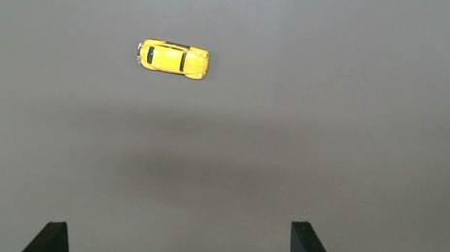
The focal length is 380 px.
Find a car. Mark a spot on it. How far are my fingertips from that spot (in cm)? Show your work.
Where the fingertips would meet: at (180, 229), depth: about 16.4 cm
Car: at (157, 55), depth: about 56.2 cm
Ahead = object depth - fingertip depth = 56.2 - 16.4 = 39.8 cm
Right of the fingertips: about -6.0 cm
Down from the fingertips: about -10.8 cm
Distance = sqrt(ahead^2 + right^2 + down^2) = sqrt(39.8^2 + (-6.0)^2 + (-10.8)^2) = 41.7 cm
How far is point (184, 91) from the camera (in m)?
0.603
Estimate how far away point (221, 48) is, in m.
0.590
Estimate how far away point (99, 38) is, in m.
0.589
